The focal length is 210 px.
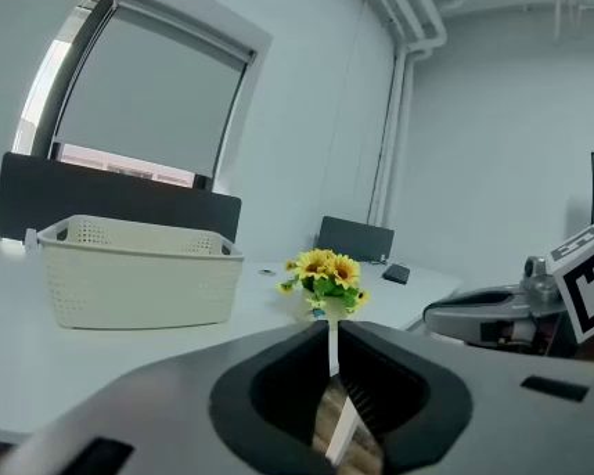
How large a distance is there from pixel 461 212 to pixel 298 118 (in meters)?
1.313

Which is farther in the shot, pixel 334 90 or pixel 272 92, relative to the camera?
pixel 334 90

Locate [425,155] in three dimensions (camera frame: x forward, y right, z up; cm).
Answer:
(143.0, 104.3, 66.9)

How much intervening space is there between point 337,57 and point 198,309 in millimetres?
1405

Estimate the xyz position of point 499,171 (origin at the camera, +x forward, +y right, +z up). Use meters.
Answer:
(1.036, 1.434, 0.462)

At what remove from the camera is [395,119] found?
137.9 centimetres

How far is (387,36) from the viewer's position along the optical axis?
1223 mm

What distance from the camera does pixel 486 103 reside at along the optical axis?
104.5cm

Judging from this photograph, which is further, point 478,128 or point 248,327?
point 478,128

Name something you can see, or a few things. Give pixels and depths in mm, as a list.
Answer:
- flowers [327,279]: 417 mm
- basket [139,273]: 293 mm

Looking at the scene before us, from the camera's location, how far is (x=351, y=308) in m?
0.415

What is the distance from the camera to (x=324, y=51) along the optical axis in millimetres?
913

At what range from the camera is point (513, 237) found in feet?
3.220

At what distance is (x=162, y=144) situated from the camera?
776mm

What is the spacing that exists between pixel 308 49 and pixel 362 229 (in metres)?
1.065

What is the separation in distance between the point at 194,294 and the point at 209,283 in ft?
0.108

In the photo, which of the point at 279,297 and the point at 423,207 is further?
the point at 423,207

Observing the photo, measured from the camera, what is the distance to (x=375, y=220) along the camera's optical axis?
144.4cm
